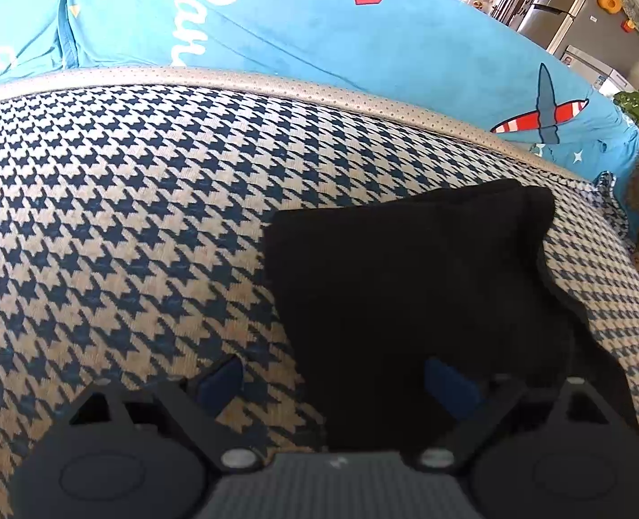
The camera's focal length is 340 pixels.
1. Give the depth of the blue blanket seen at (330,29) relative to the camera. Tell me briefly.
From the lens, the blue blanket seen at (330,29) is about 30.2 cm away.
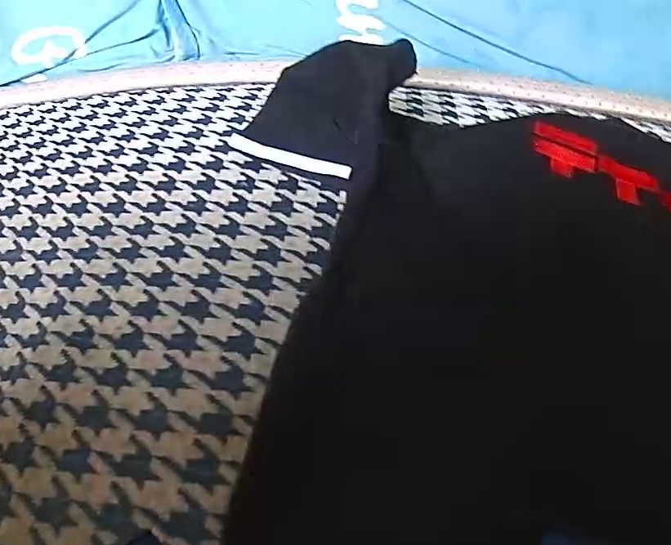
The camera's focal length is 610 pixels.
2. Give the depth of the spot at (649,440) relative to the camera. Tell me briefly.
From the lens, the spot at (649,440) is about 19.4 cm away.
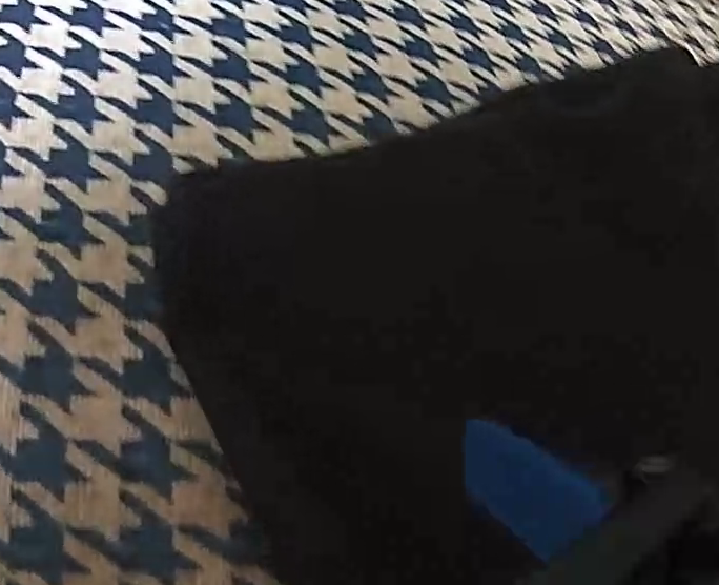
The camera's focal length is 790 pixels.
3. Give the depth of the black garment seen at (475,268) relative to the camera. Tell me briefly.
From the lens, the black garment seen at (475,268) is about 18.8 cm away.
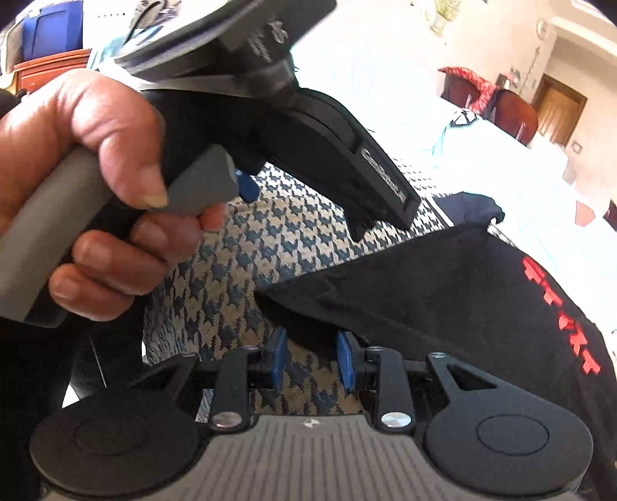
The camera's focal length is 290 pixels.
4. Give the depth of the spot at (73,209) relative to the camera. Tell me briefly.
From the lens, the spot at (73,209) is about 6.6 cm away.
